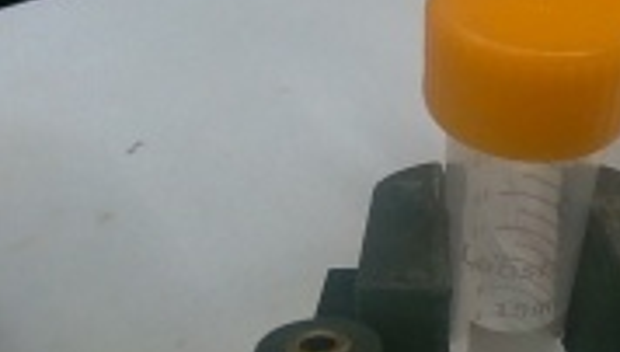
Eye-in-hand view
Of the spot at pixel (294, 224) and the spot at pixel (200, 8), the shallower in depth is the spot at pixel (294, 224).
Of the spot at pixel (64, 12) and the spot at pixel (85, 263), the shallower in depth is the spot at pixel (85, 263).
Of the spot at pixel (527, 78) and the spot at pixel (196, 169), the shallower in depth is the spot at pixel (527, 78).
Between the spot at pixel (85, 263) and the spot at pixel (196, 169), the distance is 5.6 cm.
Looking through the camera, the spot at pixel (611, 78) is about 6.5 cm away.
